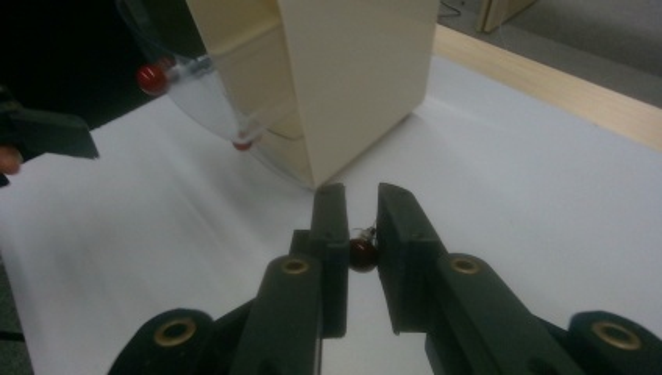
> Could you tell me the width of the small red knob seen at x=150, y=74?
17 mm
